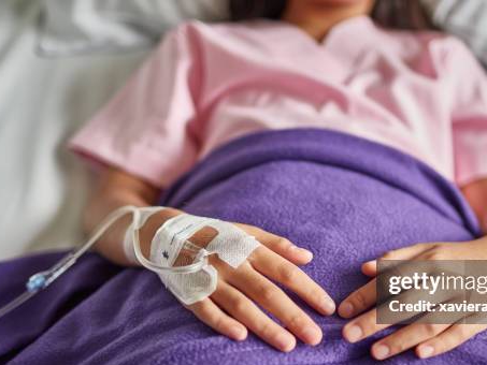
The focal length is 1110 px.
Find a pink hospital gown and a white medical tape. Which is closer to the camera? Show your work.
Pink hospital gown: at (312, 93), depth ≈ 109.5 cm
White medical tape: at (208, 274), depth ≈ 84.3 cm
Depths: 84.3 < 109.5
Closer: white medical tape
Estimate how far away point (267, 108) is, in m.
1.079
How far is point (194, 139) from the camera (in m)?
1.135
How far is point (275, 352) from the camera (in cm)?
78.6
